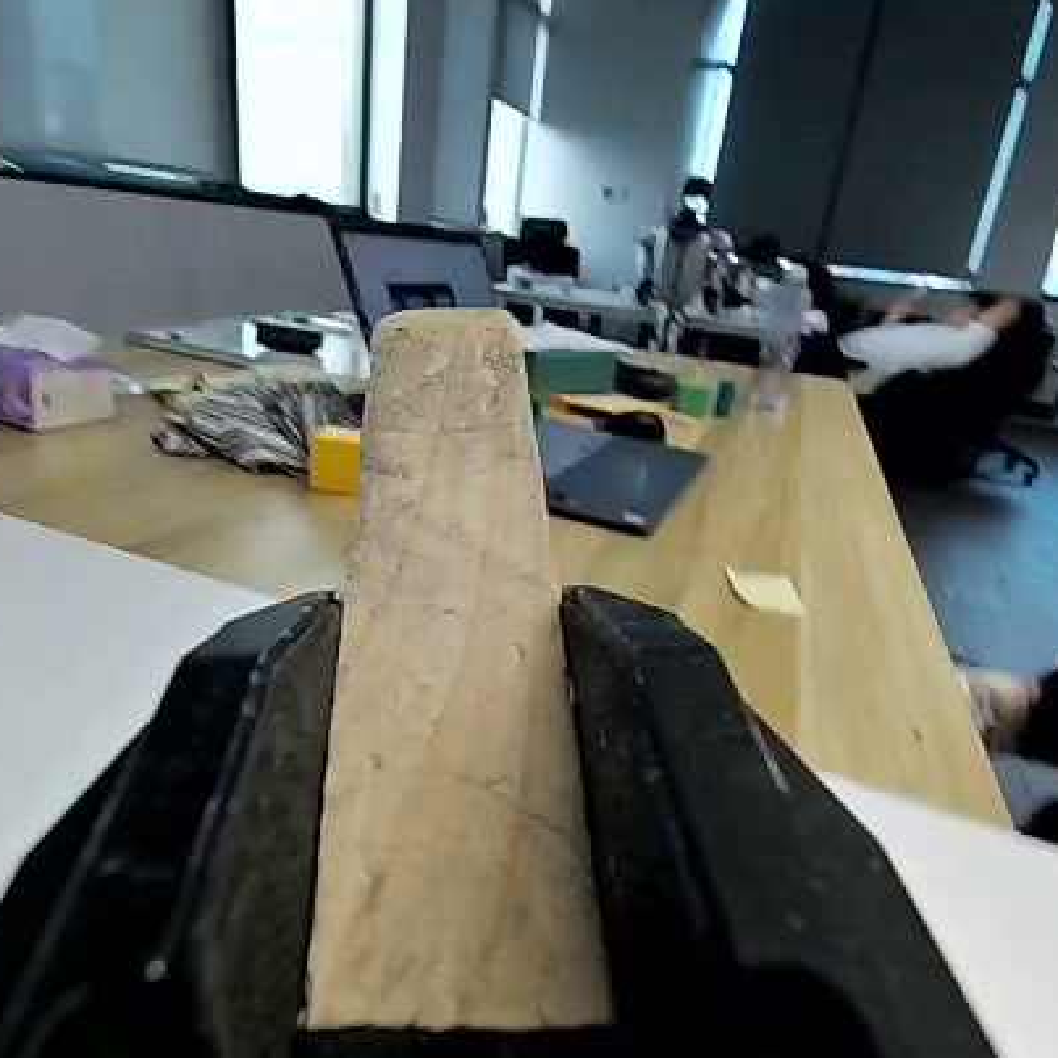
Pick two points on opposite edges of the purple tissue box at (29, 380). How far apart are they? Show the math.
Physical size ≈ 6.8 cm
Edges: (23, 425), (34, 353)
Size in pixels = √((34 - 23)² + (425 - 353)²) = 73 px
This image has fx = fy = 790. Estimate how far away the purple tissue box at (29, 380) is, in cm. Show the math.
Depth = focal length · physical size / size in pixels = 790 · 6.8 / 73 = 73.6 cm
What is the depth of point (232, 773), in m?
0.060
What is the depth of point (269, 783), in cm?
6.5
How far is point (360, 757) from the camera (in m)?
0.087
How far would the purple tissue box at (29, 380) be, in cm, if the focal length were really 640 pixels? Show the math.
Depth = focal length · physical size / size in pixels = 640 · 6.8 / 73 = 59.6 cm
